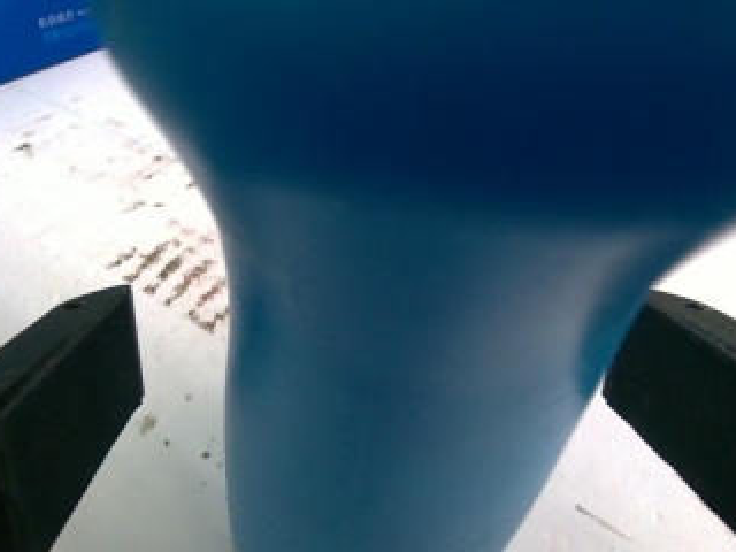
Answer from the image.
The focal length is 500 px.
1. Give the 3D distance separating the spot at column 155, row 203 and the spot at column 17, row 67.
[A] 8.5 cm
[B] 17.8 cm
B
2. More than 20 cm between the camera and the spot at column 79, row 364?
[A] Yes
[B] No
B
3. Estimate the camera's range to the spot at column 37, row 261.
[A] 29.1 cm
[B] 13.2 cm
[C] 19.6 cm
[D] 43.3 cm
C
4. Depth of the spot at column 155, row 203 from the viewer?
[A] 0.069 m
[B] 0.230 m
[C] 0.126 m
B
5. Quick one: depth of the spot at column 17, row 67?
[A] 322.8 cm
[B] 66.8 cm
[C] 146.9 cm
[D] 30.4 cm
D
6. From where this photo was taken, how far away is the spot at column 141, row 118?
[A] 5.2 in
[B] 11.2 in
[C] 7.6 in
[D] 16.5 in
B
